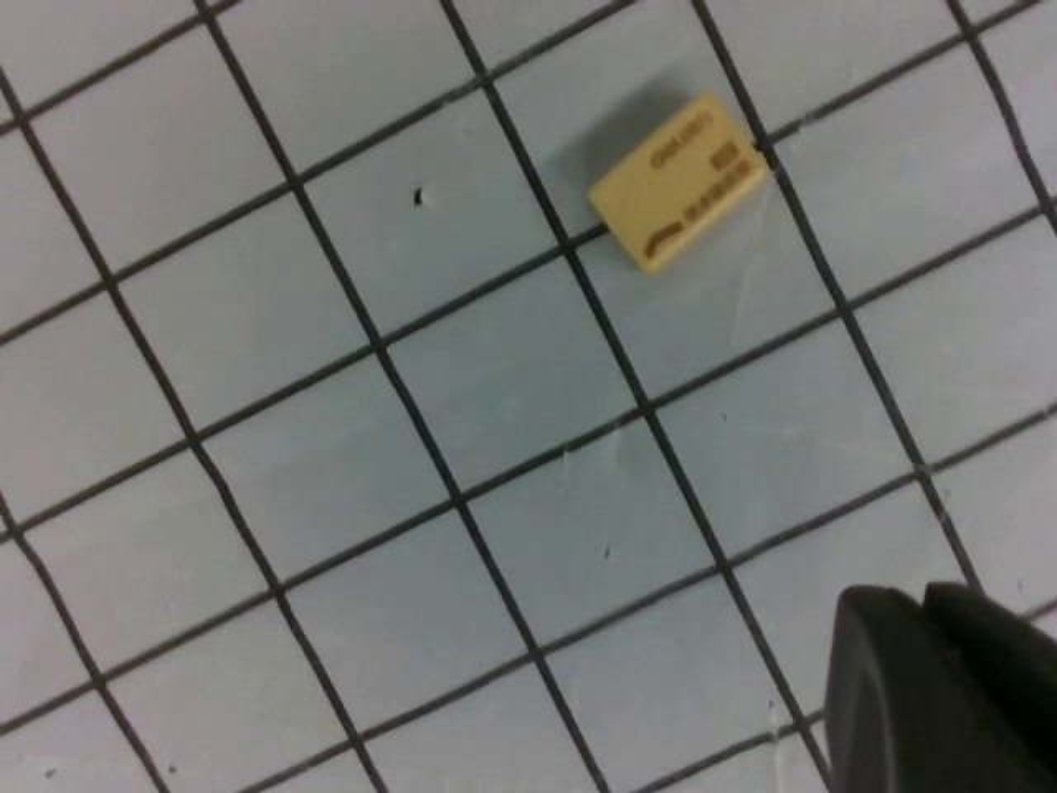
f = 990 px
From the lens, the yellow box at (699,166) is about two hundred ten millimetres away.
